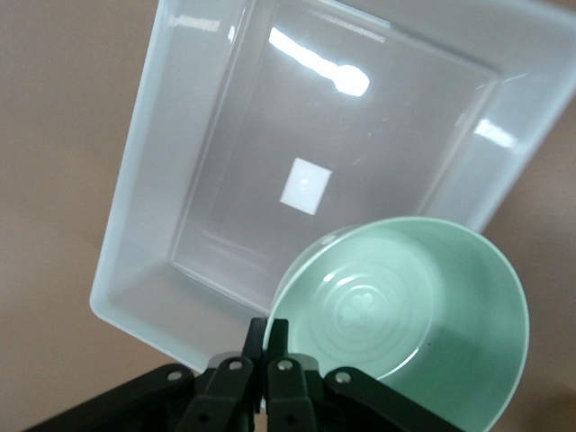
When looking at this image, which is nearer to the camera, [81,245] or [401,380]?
[401,380]

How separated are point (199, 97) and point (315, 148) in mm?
112

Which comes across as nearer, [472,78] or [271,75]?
[472,78]

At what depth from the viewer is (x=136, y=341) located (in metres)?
0.436

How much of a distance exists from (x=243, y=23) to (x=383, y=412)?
1.037ft

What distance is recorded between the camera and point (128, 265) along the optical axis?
322mm

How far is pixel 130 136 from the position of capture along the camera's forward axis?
24.9 centimetres

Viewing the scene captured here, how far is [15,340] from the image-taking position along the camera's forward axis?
1.603 feet

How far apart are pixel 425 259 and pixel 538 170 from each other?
17.4cm

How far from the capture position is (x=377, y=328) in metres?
0.196

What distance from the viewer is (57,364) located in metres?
0.482

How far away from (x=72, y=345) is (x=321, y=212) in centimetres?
39.0

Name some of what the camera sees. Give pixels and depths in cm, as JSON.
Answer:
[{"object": "bin", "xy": [170, 198], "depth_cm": 33.9}, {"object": "white label", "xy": [306, 185], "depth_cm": 33.1}, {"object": "bowl", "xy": [405, 306], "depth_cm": 19.4}]

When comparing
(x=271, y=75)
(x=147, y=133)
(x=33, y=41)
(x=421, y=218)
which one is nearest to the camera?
(x=421, y=218)

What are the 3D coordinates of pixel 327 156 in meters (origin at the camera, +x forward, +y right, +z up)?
(0.319, 0.033, 0.058)

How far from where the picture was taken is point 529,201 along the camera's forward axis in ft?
0.950

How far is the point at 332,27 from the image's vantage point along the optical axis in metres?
0.289

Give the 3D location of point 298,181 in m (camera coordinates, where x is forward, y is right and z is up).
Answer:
(0.332, 0.007, 0.037)
